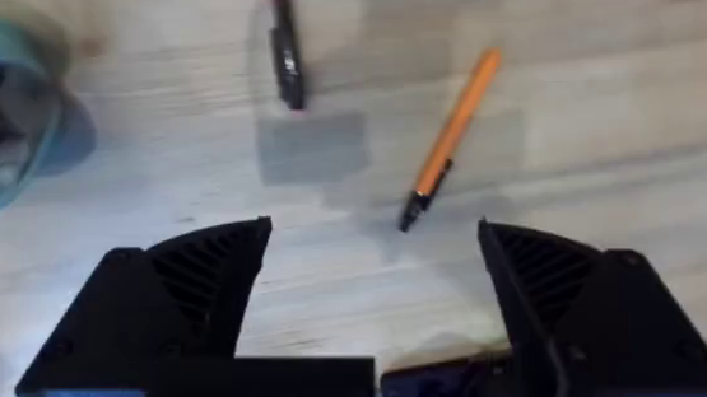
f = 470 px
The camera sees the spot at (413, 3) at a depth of 30.7 cm.
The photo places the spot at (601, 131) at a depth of 34.7 cm.
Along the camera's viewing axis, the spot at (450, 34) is 31.6 cm out.
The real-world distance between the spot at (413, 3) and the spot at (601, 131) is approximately 17.3 cm.
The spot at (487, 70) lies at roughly 31.8 cm from the camera.
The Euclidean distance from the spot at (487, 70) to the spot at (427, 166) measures 7.9 cm.
